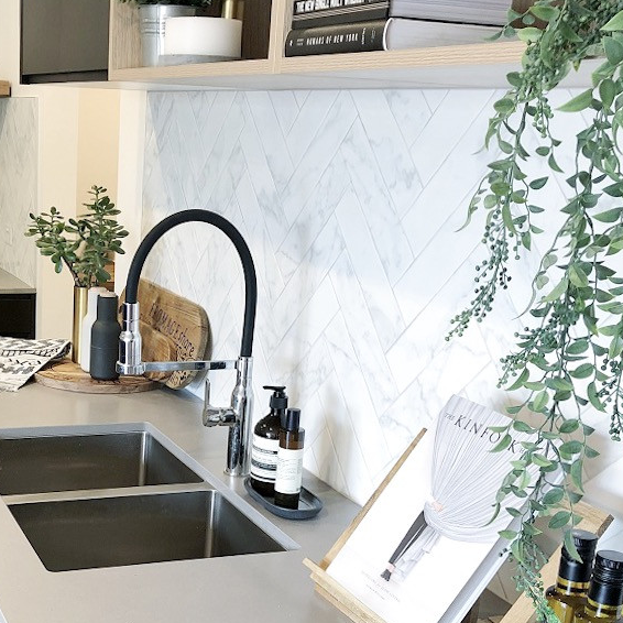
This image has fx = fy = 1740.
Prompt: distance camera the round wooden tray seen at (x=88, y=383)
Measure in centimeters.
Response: It's roughly 333.6 cm from the lens.

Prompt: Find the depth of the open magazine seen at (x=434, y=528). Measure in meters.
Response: Somewhere near 2.288 m.

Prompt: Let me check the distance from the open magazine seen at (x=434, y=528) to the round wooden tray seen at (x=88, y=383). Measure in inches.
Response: My estimate is 47.0 in.

